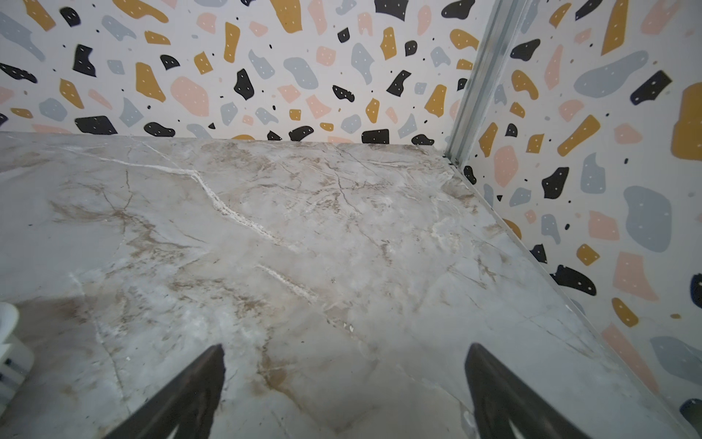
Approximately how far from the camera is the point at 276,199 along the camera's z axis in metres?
0.319

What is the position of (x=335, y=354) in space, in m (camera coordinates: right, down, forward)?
(-0.007, 0.095, 0.185)

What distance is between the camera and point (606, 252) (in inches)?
10.57

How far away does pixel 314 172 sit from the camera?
380 millimetres

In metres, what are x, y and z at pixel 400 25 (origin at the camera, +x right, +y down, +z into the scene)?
(0.087, -0.286, 0.392)

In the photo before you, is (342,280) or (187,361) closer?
(187,361)

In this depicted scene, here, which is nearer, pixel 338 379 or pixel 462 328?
pixel 338 379

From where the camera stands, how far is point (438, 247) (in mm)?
278

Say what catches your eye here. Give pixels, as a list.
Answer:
- basket (8, 342)

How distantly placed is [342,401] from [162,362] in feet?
0.415

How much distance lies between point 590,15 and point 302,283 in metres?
0.427

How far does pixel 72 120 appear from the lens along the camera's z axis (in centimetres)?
41.7

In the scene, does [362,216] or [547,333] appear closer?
[547,333]

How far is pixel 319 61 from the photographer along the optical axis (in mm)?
409

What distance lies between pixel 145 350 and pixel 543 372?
295mm

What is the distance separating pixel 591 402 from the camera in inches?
6.89

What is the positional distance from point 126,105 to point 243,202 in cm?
30.7

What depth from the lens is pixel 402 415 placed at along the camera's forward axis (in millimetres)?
160
